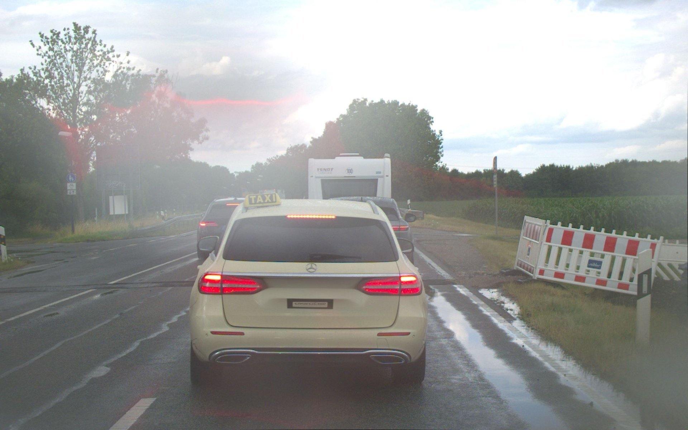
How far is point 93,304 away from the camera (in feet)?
57.8

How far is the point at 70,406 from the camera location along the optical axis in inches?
350

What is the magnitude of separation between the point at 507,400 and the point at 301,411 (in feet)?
5.33

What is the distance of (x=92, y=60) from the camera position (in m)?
70.4

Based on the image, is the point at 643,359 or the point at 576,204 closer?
the point at 643,359

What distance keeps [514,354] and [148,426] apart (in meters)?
4.58

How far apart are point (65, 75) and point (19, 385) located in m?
63.9

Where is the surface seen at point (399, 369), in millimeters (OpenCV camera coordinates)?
(401, 1104, 8555)

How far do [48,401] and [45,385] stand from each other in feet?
2.58

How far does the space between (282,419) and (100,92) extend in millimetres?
64821

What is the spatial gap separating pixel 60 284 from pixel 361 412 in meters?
14.6

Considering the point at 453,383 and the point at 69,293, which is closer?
the point at 453,383

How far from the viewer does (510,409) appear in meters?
8.83

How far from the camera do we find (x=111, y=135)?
70834 mm

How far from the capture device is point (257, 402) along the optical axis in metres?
8.55

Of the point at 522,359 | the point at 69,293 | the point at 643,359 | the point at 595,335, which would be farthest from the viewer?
the point at 69,293

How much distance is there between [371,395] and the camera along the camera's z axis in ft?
28.2

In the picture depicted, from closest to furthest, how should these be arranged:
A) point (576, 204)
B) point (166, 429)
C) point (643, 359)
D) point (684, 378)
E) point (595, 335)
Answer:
point (166, 429) < point (684, 378) < point (643, 359) < point (595, 335) < point (576, 204)

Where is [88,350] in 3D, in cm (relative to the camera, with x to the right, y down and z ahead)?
(-249, 137, 1207)

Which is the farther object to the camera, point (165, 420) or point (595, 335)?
point (595, 335)

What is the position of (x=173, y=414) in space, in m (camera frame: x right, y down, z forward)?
(-1.18, 1.42, 8.58)

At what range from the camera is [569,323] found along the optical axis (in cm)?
1356

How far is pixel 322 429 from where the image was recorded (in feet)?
26.9
